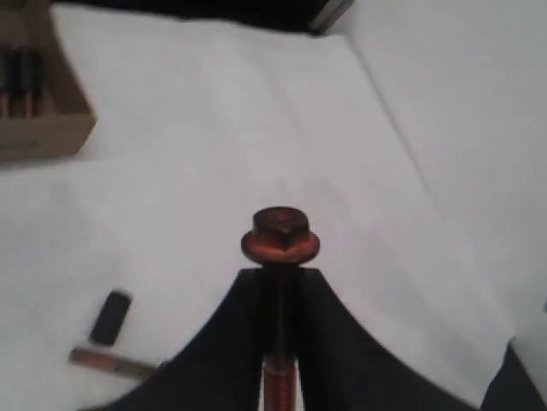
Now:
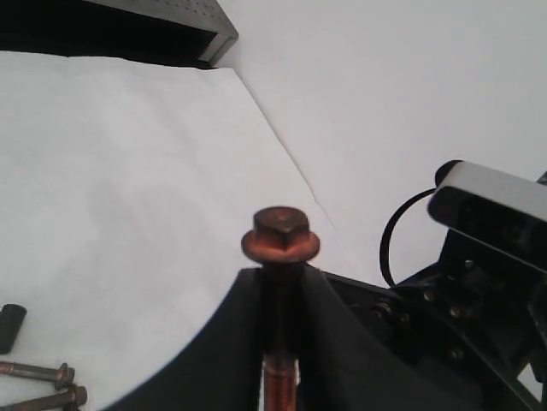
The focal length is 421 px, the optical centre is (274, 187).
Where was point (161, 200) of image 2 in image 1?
[268, 182]
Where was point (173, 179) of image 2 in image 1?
[282, 158]
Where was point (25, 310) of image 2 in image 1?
[130, 298]
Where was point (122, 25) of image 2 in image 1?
out of view
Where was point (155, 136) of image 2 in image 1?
[265, 110]
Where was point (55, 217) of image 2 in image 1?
[163, 194]
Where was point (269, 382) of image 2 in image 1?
moved
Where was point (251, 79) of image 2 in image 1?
[366, 47]
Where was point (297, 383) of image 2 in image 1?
moved
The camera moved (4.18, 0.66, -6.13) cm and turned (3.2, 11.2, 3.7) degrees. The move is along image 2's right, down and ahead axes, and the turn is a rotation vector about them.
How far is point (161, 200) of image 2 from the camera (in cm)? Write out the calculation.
Match in image 1: (268, 182)
Lens distortion: small
Corrected for the turn = (268, 182) rotated by (-3.2, -11.2, -3.7) degrees = (185, 209)
Shift in x = 185 - 161 = 24 px
Pixels from centre = 185 - 274 = -89 px
Depth = (focal length × move right - pixels from centre × move ahead) / shift = (421 × 4.18 - (-89) × (-6.13)) / 24 = (1759.78 - 545.57) / 24 = 1214.21 / 24 = 50.6 cm
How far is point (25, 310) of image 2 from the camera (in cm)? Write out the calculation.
Match in image 1: (130, 298)
Lens distortion: small
Corrected for the turn = (130, 298) rotated by (-3.2, -11.2, -3.7) degrees = (36, 348)
Shift in y = 348 - 310 = 38 px
Pixels from centre = 348 - 187 = 161 px
Depth = (focal length × move down - pixels from centre × move ahead) / shift = (421 × 0.66 - 161 × (-6.13)) / 38 = (277.86 - (-986.93)) / 38 = 1264.79 / 38 = 33.3 cm
